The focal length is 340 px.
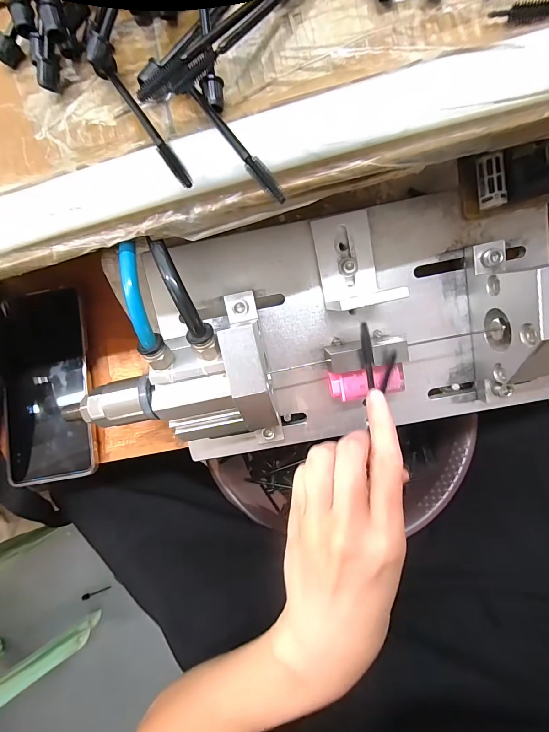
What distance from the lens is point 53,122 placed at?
17.7cm

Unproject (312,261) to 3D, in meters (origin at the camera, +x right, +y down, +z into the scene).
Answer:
(0.026, -0.072, 0.235)

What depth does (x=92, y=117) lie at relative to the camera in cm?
17.4

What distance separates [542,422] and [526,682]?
277 millimetres

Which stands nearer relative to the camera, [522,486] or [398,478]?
[398,478]

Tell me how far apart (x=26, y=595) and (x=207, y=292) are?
1.433 m

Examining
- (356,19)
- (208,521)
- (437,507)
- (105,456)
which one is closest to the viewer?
(356,19)

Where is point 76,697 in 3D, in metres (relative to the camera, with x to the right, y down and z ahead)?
(-0.598, 1.001, 1.035)

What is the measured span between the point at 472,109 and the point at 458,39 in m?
0.041

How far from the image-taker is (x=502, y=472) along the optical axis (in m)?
0.437

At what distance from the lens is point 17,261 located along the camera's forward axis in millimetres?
174

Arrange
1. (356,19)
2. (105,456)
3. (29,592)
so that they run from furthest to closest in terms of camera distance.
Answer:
1. (29,592)
2. (105,456)
3. (356,19)

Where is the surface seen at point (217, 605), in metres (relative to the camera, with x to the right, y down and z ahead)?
(-0.059, 0.245, 0.351)

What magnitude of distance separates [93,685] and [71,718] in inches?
3.20

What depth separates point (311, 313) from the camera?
0.244 m

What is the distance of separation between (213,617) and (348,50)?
1.481ft

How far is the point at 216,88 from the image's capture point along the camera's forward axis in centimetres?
15.7

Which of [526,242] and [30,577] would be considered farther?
[30,577]

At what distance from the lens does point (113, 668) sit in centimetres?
111.8

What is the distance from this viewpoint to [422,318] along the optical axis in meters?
0.244

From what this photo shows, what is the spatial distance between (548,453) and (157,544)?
46.8 cm

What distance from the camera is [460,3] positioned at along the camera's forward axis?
0.154 m
